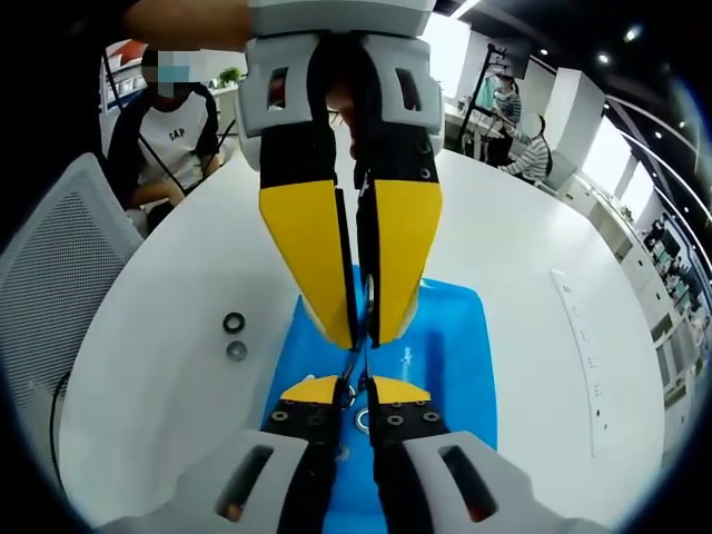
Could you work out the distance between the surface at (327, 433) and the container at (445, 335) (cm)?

Looks like 14.0 centimetres.

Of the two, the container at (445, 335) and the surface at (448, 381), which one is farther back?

Probably the container at (445, 335).

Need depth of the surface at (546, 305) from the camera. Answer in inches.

It's roughly 9.2 inches from the lens.

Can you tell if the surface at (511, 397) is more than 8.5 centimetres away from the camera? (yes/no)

yes

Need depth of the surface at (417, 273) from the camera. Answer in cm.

Its depth is about 6.3 centimetres.

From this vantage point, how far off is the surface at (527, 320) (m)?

About 0.213 metres from the camera.

